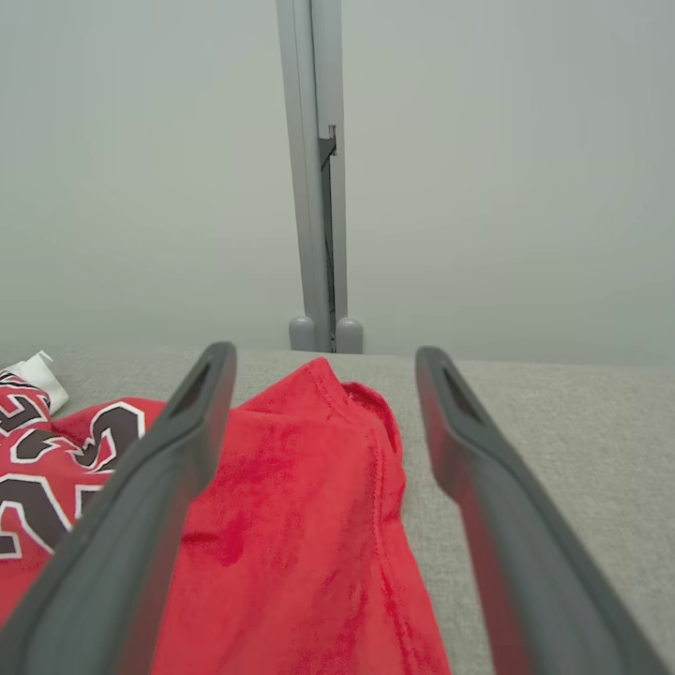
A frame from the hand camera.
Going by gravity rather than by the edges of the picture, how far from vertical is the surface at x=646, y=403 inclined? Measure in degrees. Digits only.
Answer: 90
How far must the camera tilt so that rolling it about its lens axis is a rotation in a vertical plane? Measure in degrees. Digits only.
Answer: 29
